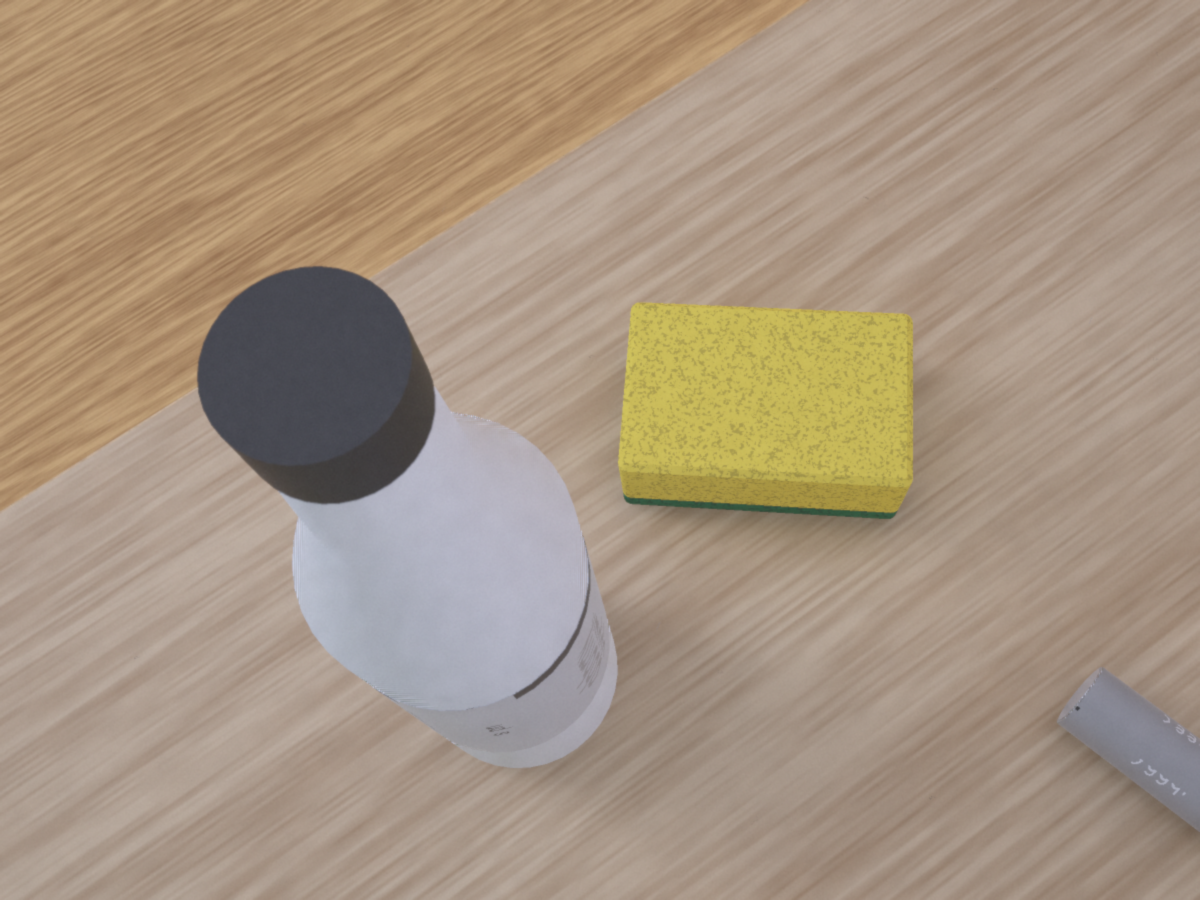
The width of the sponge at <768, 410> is 86mm.
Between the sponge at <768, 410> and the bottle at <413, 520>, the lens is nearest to the bottle.
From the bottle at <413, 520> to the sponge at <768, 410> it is 194mm.
